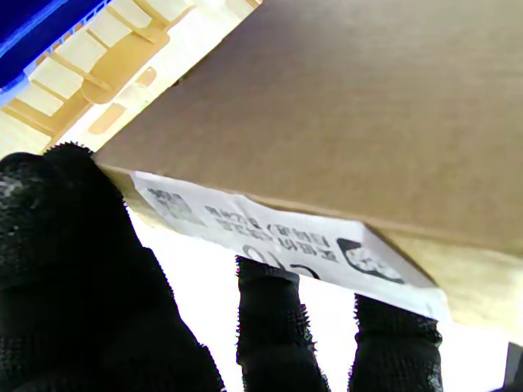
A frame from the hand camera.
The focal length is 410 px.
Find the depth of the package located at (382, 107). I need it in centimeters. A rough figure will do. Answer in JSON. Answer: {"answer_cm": 7}
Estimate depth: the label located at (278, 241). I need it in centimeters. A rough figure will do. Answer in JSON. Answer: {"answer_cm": 8}
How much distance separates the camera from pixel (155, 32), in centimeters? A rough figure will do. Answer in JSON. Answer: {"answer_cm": 67}
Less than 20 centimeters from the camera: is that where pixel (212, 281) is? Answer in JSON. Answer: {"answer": false}
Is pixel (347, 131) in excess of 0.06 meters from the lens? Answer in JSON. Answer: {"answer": true}
